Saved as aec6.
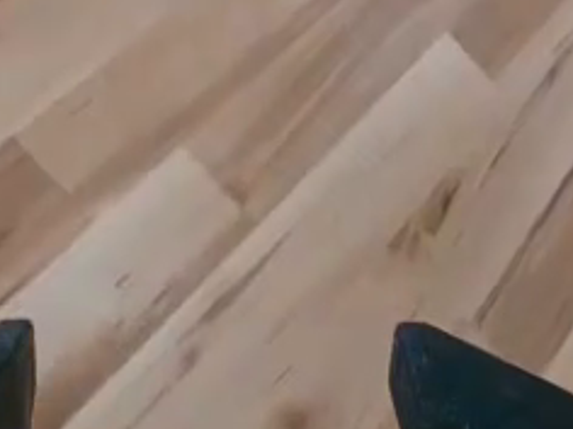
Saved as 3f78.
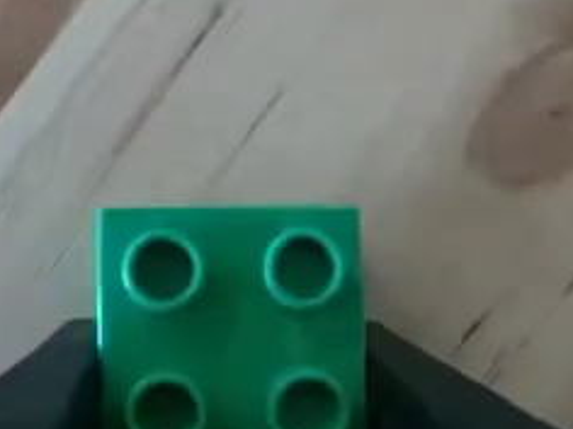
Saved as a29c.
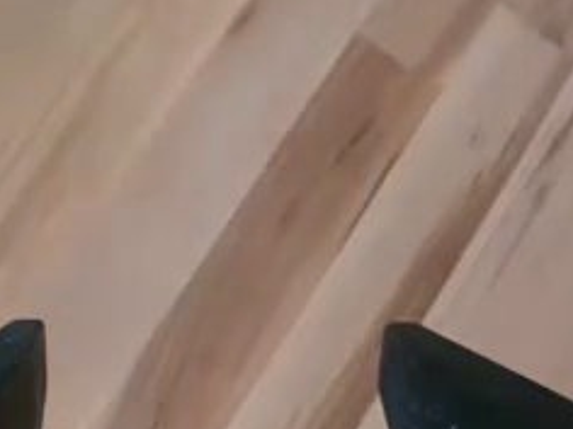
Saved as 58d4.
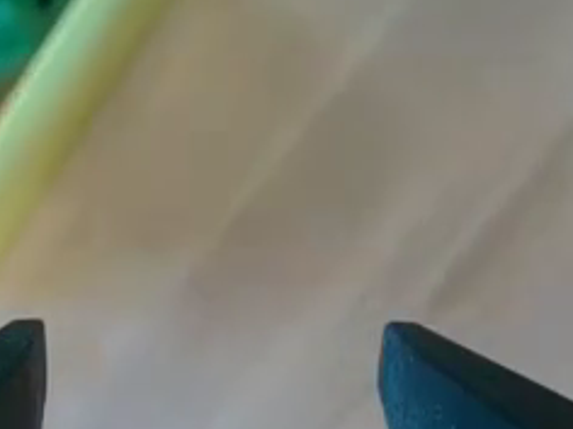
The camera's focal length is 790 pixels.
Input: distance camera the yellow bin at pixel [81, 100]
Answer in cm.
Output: Depth: 25 centimetres.
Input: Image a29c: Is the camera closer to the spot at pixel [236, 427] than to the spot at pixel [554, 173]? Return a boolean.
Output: true
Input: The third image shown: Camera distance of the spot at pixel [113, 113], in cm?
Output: I'd estimate 30 centimetres.
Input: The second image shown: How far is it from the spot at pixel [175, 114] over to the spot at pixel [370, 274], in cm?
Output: Around 4 centimetres, point to point.
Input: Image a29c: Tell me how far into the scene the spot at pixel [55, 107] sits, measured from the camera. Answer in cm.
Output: That's 29 centimetres.
